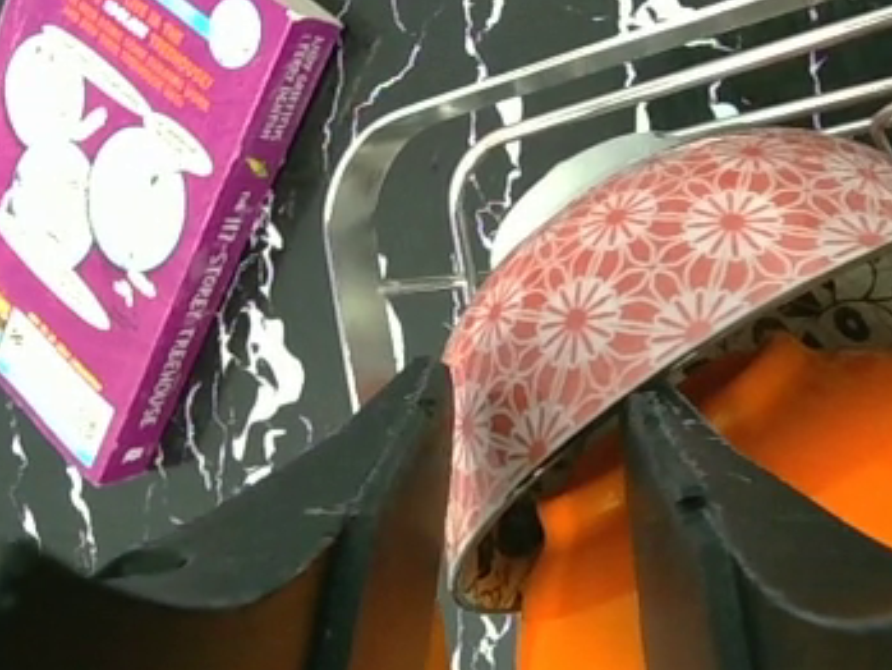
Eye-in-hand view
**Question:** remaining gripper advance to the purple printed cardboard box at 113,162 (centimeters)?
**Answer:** About 17.5 cm

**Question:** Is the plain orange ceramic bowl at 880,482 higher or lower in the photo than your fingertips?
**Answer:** Lower

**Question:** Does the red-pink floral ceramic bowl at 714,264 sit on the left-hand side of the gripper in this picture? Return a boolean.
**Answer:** False

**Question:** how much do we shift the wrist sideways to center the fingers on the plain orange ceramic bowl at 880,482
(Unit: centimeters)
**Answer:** 5.5 cm right

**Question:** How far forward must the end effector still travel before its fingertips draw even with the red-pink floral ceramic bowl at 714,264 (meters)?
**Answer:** About 0.012 m

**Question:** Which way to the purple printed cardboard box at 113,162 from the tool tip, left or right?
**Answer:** Left

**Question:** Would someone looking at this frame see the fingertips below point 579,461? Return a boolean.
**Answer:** False

